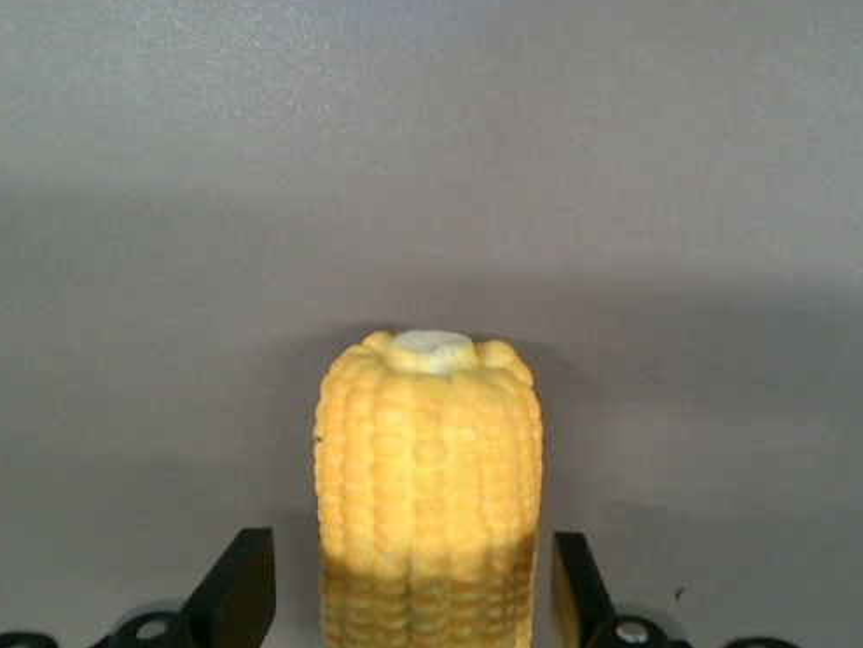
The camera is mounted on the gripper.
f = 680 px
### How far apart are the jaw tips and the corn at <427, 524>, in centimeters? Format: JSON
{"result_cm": 3.5}

